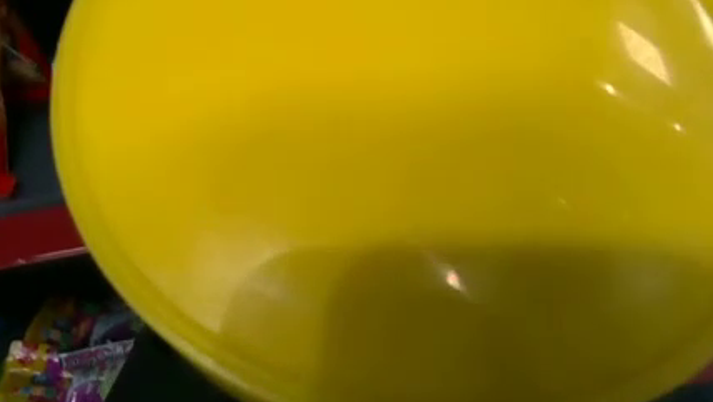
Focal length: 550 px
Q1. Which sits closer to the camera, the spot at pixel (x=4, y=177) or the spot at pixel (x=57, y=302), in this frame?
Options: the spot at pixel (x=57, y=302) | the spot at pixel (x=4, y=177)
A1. the spot at pixel (x=4, y=177)

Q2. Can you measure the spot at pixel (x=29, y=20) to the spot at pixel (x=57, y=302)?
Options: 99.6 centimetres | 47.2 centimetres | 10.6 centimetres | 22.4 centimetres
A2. 47.2 centimetres

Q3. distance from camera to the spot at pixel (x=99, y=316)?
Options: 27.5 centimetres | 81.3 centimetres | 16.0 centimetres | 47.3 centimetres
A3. 81.3 centimetres

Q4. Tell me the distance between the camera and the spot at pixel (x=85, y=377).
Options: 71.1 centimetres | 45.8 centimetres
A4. 71.1 centimetres

